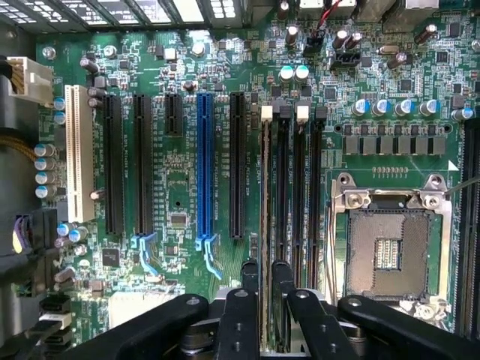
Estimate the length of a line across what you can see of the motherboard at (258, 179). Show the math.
Actual span: about 26.9 cm
Edges: (39, 182), (461, 177)
Span in pixels = sqrt((461 - 39)^2 + (182 - 177)^2) = 422 px
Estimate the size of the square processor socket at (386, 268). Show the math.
Actual span: about 5.7 cm
Edges: (385, 300), (390, 210)
Span in pixels = sqrt((390 - 385)^2 + (300 - 210)^2) = 90 px
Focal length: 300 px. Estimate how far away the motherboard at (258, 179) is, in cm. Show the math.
Distance = focal length * actual span / span in pixels = 300 * 26.9 / 422 = 19.1 cm
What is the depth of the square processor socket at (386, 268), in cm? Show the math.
Distance = focal length * actual span / span in pixels = 300 * 5.7 / 90 = 19.0 cm
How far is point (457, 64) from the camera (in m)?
0.178
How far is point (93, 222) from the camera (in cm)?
20.0
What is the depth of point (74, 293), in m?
0.204
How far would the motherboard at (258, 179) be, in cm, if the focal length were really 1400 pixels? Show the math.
Distance = focal length * actual span / span in pixels = 1400 * 26.9 / 422 = 89.2 cm
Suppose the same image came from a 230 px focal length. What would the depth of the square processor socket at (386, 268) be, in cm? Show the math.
Distance = focal length * actual span / span in pixels = 230 * 5.7 / 90 = 14.6 cm
